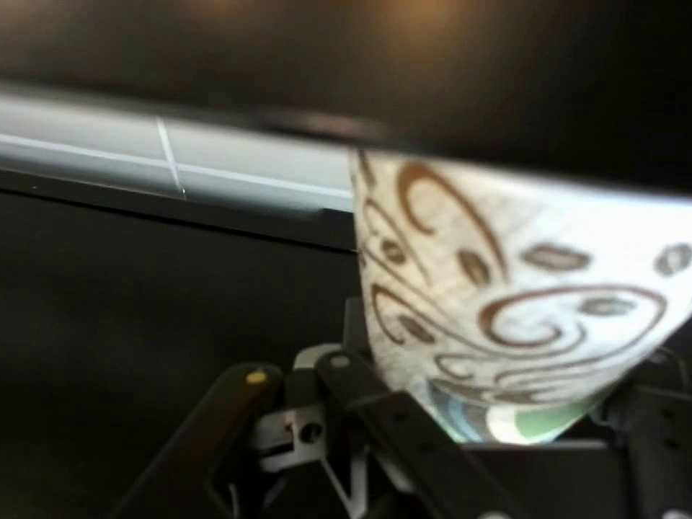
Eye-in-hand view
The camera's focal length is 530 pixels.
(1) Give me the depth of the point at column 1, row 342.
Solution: 36.8 cm
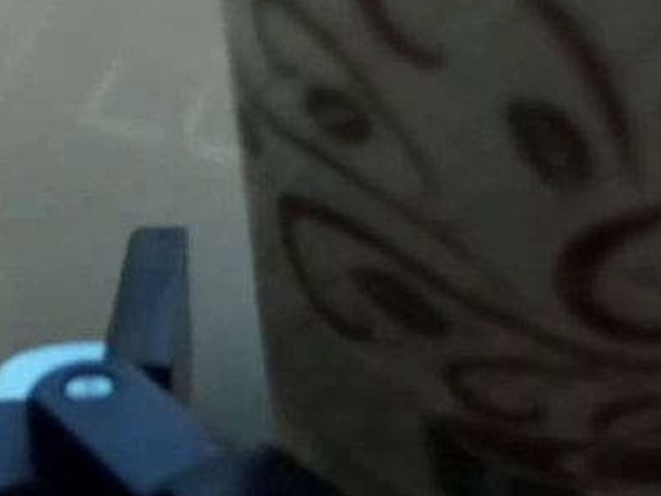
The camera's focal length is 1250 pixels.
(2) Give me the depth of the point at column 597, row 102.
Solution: 6.6 cm
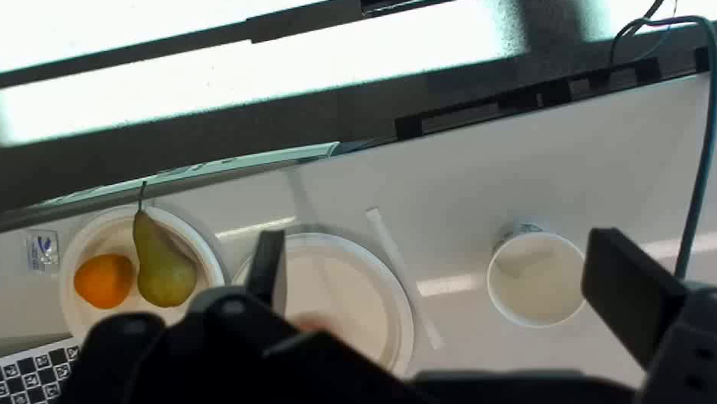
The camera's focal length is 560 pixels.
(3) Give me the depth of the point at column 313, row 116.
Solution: 154.7 cm
